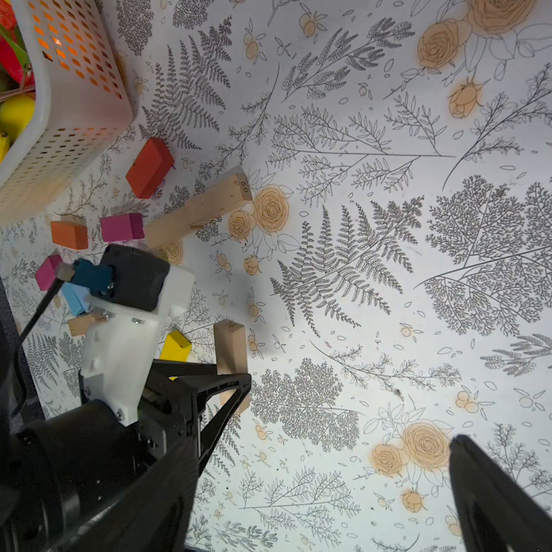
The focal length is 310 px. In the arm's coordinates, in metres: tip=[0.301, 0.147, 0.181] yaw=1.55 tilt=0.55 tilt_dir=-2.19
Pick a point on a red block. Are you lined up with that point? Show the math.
Red block: at (154, 162)
Spot straight below the gripper: (418, 313)
Error right in the image ≈ -0.277 m
Error up in the image ≈ 0.124 m
Image right, in the arm's axes = (cos(yaw), sin(yaw)) = (cos(1.55), sin(1.55)) = (0.021, 1.000)
Image up, in the arm's axes = (-sin(yaw), cos(yaw)) = (-1.000, 0.021)
Move = error right × image right + error up × image up = -0.277 × (0.021, 1.000) + 0.124 × (-1.000, 0.021) = (-0.130, -0.274) m
New position = tip + move = (0.301, 0.147) + (-0.130, -0.274) = (0.171, -0.127) m
Distance to move = √((-0.130)² + (-0.274)²) = 0.303 m
Lined up (within 0.02 m)? 0.303 ≥ 0.02, so no
